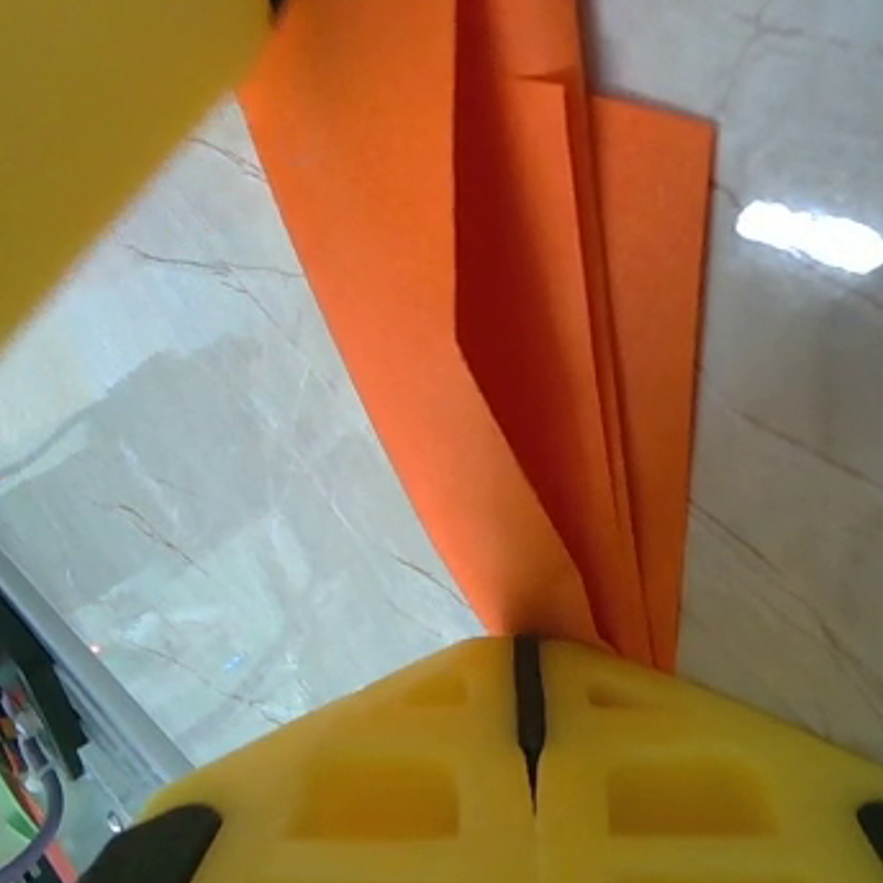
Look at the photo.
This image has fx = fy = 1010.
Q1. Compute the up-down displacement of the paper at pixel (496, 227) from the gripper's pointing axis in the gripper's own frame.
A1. 1.9 inches up

